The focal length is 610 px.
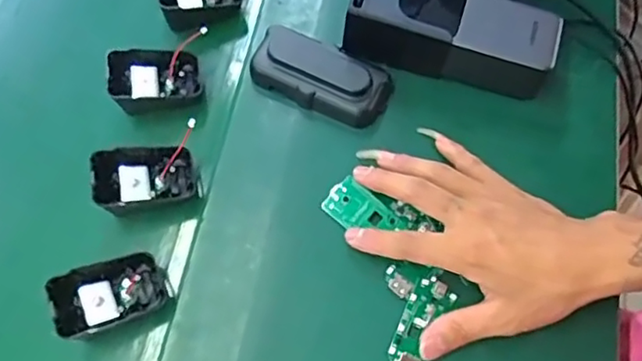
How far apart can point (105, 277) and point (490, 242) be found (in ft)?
0.849

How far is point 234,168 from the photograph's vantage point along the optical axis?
1.476 feet

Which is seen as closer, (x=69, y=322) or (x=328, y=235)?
(x=69, y=322)

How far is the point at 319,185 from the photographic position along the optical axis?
444 mm

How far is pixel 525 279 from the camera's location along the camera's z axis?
1.234ft

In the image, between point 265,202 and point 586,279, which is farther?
point 265,202

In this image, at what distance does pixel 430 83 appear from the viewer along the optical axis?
47.7cm

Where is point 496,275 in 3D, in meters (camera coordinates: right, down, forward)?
(0.111, 0.060, 0.381)

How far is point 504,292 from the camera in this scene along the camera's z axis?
0.381 metres

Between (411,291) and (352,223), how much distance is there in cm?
6.3

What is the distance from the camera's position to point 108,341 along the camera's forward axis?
42.0 centimetres

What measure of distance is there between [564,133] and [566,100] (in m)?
0.028

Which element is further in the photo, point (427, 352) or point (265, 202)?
point (265, 202)

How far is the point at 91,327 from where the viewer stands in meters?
0.397

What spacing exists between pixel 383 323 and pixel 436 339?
0.047 meters

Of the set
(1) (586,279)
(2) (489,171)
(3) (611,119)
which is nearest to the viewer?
(1) (586,279)

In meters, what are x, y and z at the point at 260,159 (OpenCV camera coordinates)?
(-0.045, -0.016, 0.451)

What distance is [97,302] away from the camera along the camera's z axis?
0.409 m

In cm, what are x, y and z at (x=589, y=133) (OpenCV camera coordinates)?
(21.2, -3.7, 47.1)

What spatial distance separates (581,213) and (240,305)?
0.876 feet

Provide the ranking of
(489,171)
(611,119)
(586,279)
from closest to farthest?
(586,279) < (489,171) < (611,119)

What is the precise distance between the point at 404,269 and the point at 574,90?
0.207 meters

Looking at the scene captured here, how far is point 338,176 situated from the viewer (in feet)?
1.461
